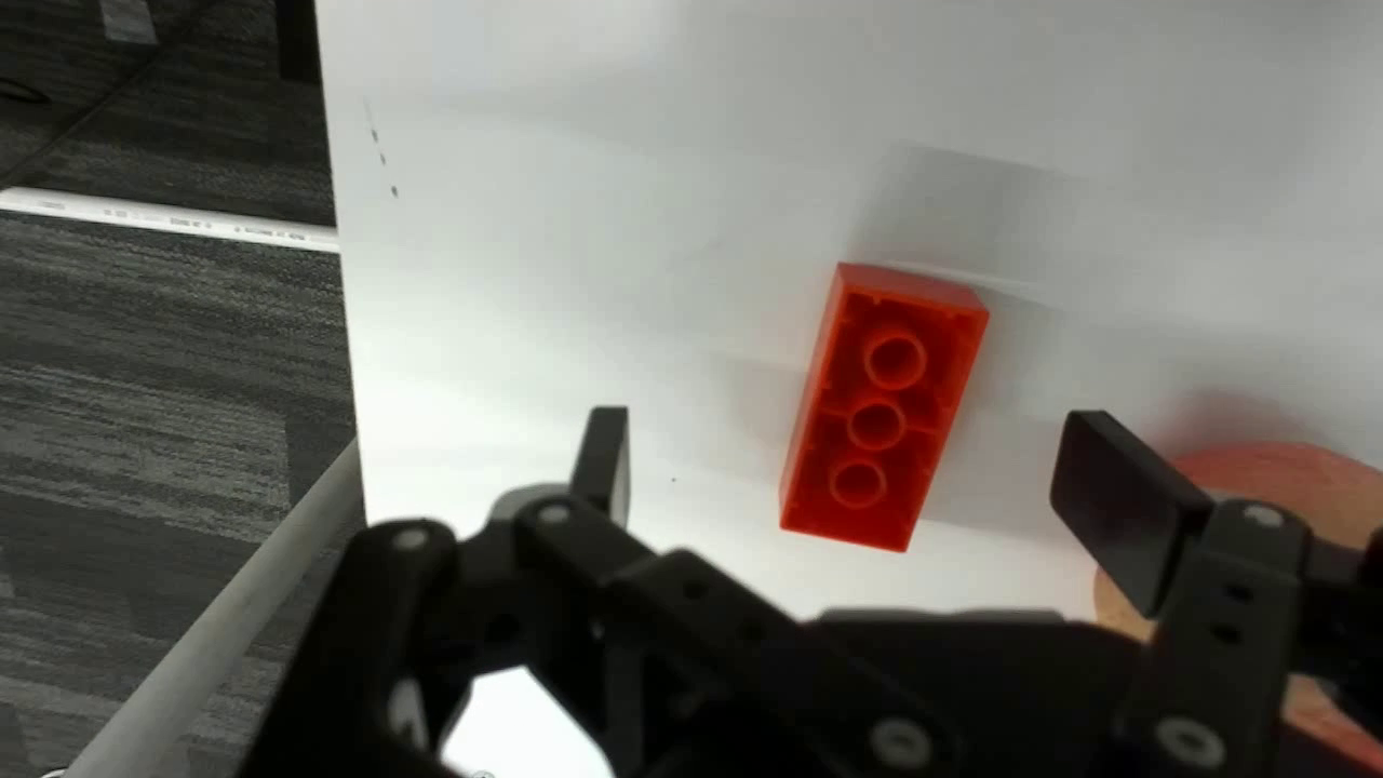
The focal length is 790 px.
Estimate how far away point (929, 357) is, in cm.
18.0
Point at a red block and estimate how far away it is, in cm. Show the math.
Position in the image: (904, 320)
Opposite edges: (844, 541), (917, 275)
Size in the image = √((917 − 844)² + (541 − 275)²) = 276 px
Physical size ≈ 6.6 cm
Depth = focal length × physical size / size in the image = 790 × 6.6 / 276 = 18.9 cm
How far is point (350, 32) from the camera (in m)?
0.178
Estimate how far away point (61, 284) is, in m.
1.135
